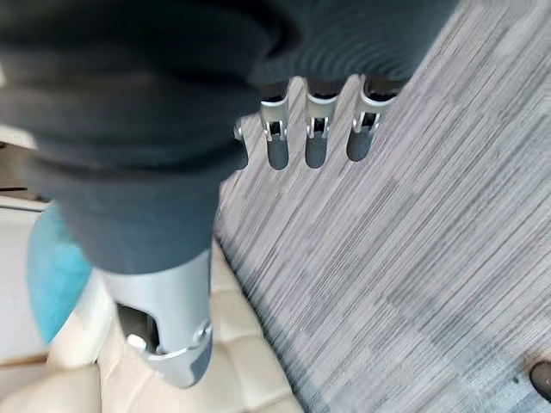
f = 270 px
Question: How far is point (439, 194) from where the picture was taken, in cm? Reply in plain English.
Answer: Seen from the camera, point (439, 194) lies at a depth of 59.0 cm.

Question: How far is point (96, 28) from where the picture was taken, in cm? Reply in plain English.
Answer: Seen from the camera, point (96, 28) lies at a depth of 3.8 cm.

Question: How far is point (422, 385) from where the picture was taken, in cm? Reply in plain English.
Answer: Seen from the camera, point (422, 385) lies at a depth of 57.0 cm.

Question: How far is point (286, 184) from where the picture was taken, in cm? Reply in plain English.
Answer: Seen from the camera, point (286, 184) lies at a depth of 92.1 cm.

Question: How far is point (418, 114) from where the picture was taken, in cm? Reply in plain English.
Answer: Seen from the camera, point (418, 114) lies at a depth of 64.0 cm.

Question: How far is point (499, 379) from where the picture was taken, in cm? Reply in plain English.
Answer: Seen from the camera, point (499, 379) lies at a depth of 48.3 cm.

